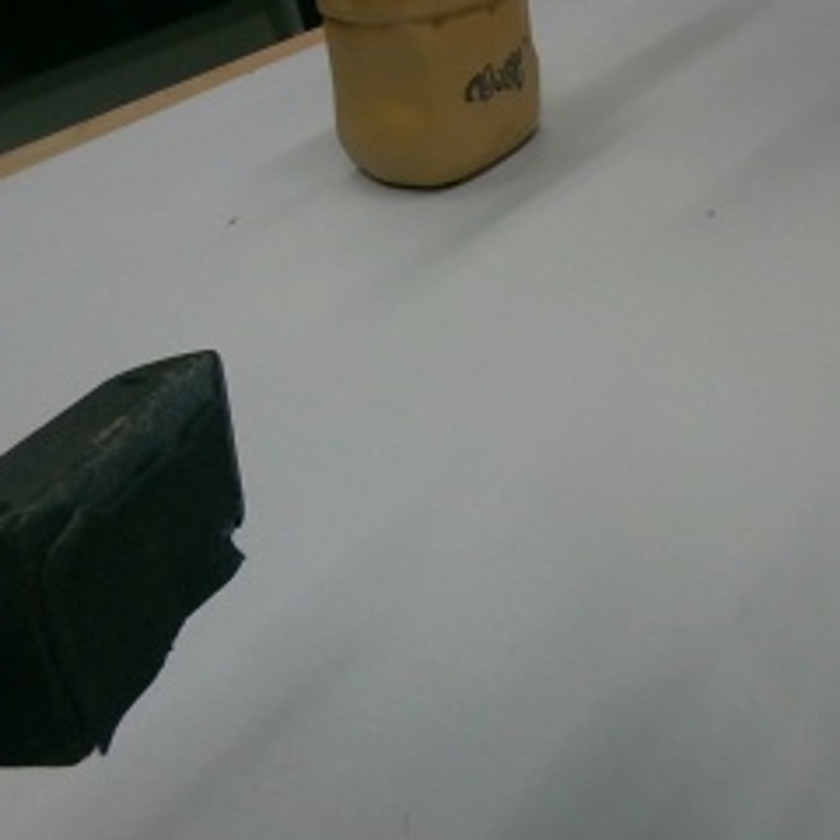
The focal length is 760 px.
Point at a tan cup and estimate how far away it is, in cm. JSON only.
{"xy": [432, 61], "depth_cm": 26.1}
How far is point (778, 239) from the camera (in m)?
0.244
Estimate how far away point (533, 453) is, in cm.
18.8
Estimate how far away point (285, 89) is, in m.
0.402
